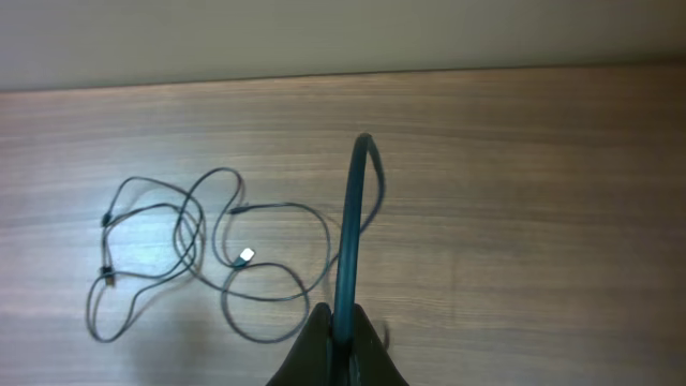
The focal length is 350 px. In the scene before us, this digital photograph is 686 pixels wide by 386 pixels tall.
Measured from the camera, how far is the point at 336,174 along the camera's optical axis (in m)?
0.521

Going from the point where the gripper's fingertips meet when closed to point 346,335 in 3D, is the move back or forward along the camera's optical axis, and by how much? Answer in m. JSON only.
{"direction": "back", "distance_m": 0.019}

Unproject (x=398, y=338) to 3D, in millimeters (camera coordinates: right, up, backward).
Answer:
(75, -188, -445)

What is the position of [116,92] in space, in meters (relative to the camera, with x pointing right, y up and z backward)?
(-0.390, 0.174, -0.602)

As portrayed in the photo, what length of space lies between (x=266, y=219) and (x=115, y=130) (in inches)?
12.34

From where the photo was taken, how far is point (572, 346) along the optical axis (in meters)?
0.425

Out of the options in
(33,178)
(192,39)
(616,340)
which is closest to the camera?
(616,340)

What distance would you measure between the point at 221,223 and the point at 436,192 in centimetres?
31.8

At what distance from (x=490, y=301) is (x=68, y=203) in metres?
0.646

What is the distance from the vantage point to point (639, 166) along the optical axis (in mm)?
485

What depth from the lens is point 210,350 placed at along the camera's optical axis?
0.461 meters

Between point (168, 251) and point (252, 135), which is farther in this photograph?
point (252, 135)

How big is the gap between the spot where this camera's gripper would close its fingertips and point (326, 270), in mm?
392

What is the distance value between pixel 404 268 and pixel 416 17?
0.341m

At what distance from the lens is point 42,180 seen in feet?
1.843

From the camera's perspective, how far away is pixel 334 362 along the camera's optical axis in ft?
0.252

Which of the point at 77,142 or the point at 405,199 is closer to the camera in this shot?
the point at 405,199

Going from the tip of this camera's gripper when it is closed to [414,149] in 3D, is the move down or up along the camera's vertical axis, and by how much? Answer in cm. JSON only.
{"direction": "up", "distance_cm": 9.9}

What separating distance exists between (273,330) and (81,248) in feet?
1.061

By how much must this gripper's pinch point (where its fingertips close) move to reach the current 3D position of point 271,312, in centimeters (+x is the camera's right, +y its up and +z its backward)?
(-9.1, -12.7, -37.4)

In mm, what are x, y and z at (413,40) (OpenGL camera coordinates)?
(109, 224, -511)

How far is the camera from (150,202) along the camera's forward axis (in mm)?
534

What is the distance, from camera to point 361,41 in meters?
0.515

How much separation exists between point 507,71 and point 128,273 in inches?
25.76

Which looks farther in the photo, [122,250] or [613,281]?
[122,250]

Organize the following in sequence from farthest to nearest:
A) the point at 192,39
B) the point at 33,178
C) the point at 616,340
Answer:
the point at 33,178 → the point at 192,39 → the point at 616,340

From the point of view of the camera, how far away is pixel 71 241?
20.65 inches
